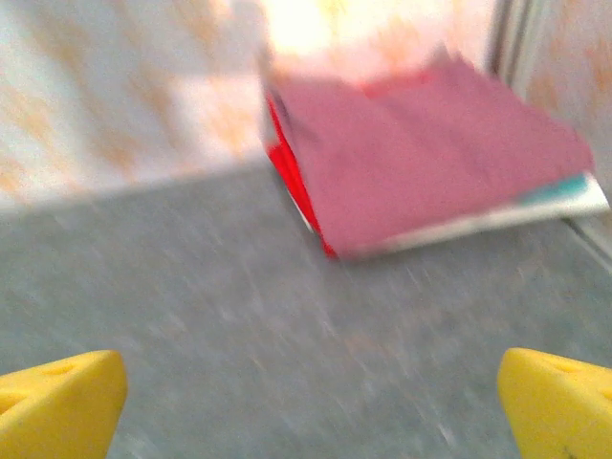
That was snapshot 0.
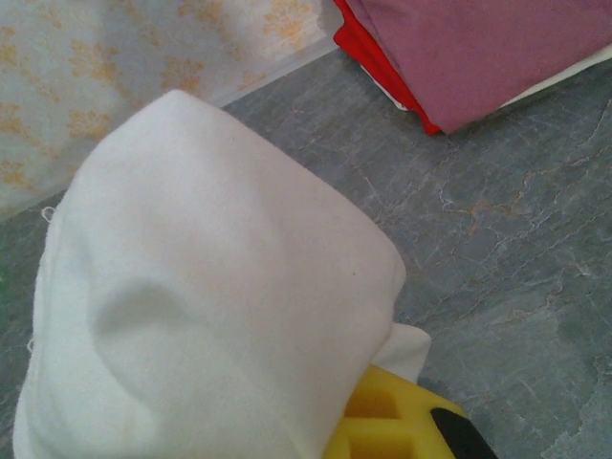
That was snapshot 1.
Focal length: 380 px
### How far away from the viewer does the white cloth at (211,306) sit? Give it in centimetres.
Somewhere near 5.7 centimetres.

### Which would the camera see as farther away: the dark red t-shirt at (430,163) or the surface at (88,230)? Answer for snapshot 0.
Probably the surface at (88,230).

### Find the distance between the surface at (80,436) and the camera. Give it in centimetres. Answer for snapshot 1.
I'd estimate 5.5 centimetres.

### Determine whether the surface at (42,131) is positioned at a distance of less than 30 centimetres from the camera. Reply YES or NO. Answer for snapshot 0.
NO

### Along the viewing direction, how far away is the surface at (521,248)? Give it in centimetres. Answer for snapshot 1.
It's about 26.3 centimetres away.

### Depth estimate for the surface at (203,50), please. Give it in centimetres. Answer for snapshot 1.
The depth is 44.0 centimetres.

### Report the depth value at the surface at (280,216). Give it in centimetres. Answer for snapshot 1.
About 6.8 centimetres from the camera.

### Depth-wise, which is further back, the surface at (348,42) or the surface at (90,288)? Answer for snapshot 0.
The more distant is the surface at (348,42).

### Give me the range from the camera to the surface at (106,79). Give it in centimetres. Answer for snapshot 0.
That's 40.6 centimetres.

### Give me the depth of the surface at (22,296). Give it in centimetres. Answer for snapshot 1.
Maybe 42.9 centimetres.

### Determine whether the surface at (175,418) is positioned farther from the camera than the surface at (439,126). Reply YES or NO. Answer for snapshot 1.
NO

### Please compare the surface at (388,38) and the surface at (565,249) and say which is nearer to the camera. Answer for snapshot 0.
Looks like the surface at (565,249).

